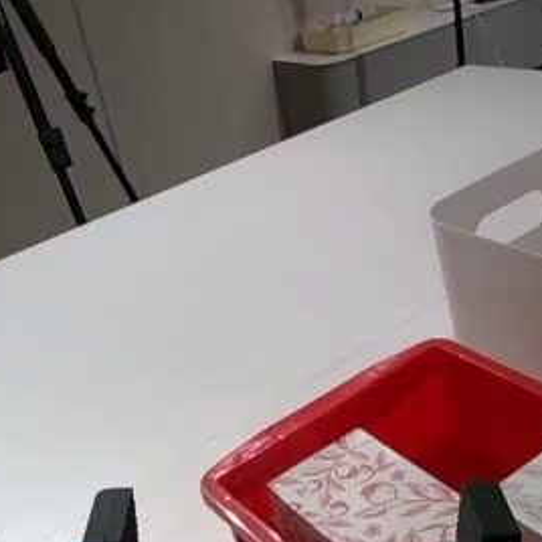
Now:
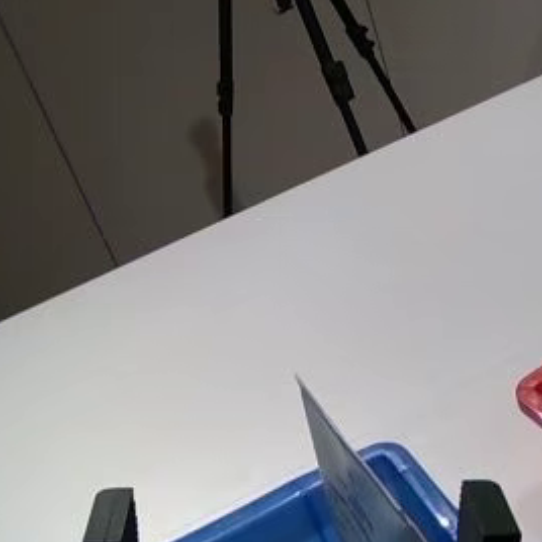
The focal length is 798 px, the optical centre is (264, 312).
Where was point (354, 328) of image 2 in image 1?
[60, 411]
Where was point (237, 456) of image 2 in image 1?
out of view
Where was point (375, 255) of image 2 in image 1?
[84, 334]
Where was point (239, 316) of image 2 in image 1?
out of view
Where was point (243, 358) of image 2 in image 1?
out of view
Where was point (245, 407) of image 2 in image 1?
out of view
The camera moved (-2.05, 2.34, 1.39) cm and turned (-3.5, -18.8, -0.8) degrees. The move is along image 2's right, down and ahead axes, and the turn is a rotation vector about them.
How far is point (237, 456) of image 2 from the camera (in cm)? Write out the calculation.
In image 1: out of view, so can't triangulate
Depth by eye ≈ 51.3 cm
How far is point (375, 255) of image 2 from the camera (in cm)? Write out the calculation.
In image 1: (84, 334)
Lens distortion: small
With the camera's turn undone = (84, 334) rotated by (3.5, 18.8, 0.8) degrees = (349, 284)
Disparity in y = 284 - 255 = 29 px
Pixels from centre = 284 - 312 = -28 px
Depth = (focal length × move down - pixels from centre × move ahead) / disparity = (798 × 2.34 - (-28) × 1.39) / 29 = (1867.32 - (-38.92)) / 29 = 1906.24 / 29 = 65.7 cm
